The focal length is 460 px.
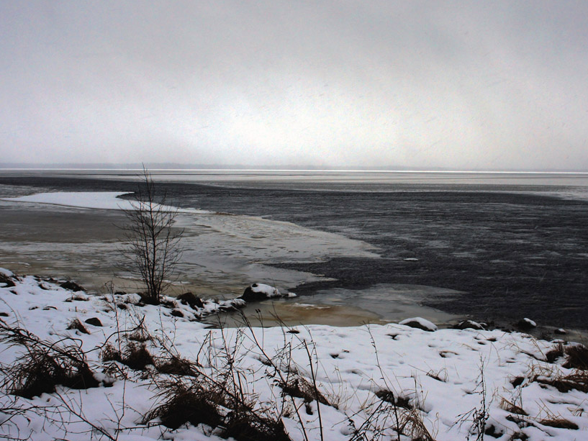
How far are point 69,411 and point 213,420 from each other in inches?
49.7

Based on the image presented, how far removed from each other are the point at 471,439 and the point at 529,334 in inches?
208

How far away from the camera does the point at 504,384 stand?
6.26 m

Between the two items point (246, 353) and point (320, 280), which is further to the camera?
point (320, 280)

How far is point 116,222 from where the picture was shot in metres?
26.1

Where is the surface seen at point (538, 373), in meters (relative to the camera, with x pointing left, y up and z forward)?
(-3.53, -2.21, 6.57)

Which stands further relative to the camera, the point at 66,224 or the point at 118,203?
the point at 118,203

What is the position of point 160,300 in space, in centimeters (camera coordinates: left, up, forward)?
(300, -179, 1063)

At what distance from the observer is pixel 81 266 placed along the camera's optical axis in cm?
1513

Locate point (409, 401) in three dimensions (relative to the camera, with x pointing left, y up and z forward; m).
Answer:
(-1.38, -2.15, 5.51)

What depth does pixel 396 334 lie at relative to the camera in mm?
8577

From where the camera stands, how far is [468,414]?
16.3 feet

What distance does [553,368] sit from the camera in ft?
22.4

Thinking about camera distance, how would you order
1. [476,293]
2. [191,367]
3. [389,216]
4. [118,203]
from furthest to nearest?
[118,203]
[389,216]
[476,293]
[191,367]

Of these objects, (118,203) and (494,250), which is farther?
(118,203)

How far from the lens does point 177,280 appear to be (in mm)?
13689

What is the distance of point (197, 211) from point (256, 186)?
1576 inches

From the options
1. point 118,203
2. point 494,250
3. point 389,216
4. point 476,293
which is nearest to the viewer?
point 476,293

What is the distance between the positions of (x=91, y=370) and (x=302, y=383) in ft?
8.01

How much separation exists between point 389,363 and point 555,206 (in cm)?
3646

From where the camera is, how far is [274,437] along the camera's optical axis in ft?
13.5

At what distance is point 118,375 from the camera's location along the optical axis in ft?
18.3

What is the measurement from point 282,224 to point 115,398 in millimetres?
21599
